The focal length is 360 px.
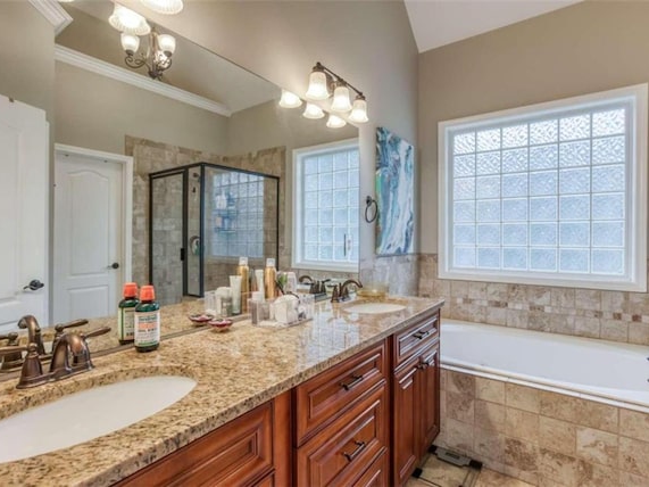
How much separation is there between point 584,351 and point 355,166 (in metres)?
2.03

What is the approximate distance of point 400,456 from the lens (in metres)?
1.60

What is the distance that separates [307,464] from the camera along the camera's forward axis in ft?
3.42

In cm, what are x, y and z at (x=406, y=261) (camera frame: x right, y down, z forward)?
(72, 15, 310)

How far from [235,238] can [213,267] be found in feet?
0.60

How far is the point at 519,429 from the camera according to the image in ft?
6.32

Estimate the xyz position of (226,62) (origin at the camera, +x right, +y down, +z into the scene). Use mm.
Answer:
(-434, -808, 1610)

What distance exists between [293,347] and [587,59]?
3.01 m

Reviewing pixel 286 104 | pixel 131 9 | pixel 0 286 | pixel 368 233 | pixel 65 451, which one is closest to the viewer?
pixel 65 451

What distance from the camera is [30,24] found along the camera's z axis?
983 millimetres

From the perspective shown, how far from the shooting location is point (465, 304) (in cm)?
310

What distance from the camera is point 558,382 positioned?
6.11 ft

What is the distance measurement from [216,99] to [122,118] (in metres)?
0.45

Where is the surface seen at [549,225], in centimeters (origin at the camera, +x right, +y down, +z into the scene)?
(179, -14, 278)

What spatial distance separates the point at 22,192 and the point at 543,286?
10.3 ft

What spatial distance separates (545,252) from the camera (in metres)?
2.80

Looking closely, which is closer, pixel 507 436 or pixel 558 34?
pixel 507 436

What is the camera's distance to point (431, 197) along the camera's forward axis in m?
3.28

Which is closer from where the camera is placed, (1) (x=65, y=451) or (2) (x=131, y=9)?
(1) (x=65, y=451)

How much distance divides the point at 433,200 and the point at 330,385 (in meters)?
2.49

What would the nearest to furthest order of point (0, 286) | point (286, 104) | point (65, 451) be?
point (65, 451) → point (0, 286) → point (286, 104)

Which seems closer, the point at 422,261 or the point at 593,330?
the point at 593,330

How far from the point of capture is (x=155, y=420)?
73 centimetres
